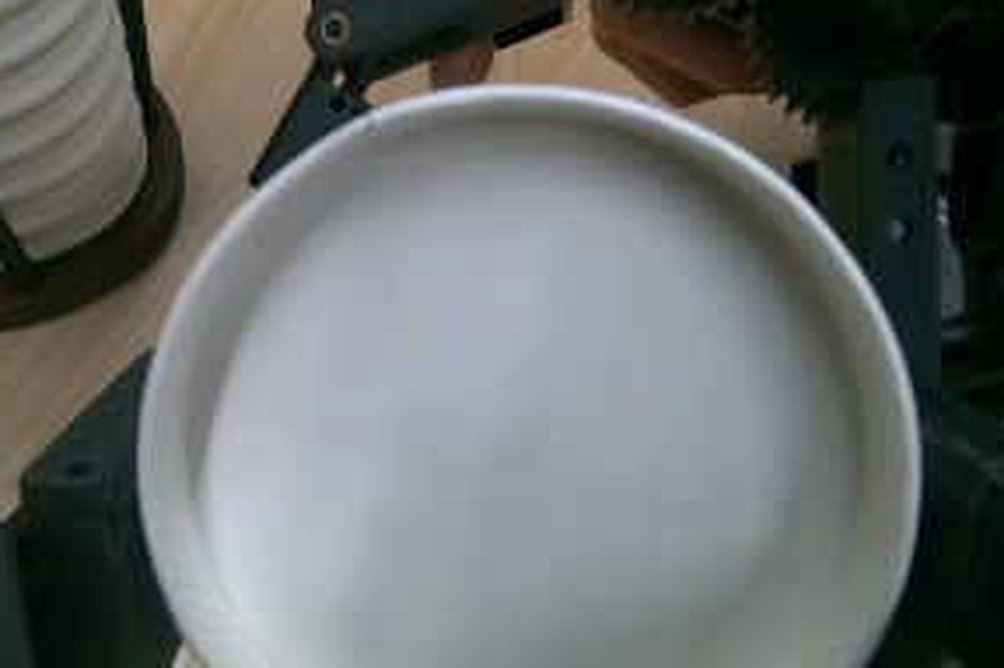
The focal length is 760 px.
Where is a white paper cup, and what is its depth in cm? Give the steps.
Location: (529, 421)
Opposite edges: (145, 419), (914, 419)
Span in pixels = 914 - 145 = 769 px
Physical span: about 6.7 cm
Distance from the camera = focal length * physical span / span in pixels = 760 * 6.7 / 769 = 6.6 cm
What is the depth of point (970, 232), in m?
0.113
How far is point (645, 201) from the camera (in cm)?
6.7
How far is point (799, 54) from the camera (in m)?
0.111
